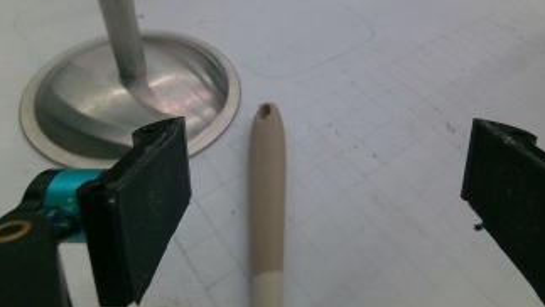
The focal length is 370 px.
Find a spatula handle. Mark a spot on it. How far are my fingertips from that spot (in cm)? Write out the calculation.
Where the fingertips would meet: at (321, 145), depth ≈ 11.4 cm
Spatula handle: at (267, 198), depth ≈ 20.8 cm
Ahead = object depth − fingertip depth = 20.8 − 11.4 = 9.4 cm
Right of the fingertips ≈ -2.3 cm
Down from the fingertips ≈ 3.6 cm
Distance = √(ahead² + right² + down²) = √(9.4² + (-2.3)² + 3.6²) = 10.3 cm
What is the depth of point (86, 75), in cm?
25.9
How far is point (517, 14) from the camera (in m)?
0.429
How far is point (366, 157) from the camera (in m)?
0.251
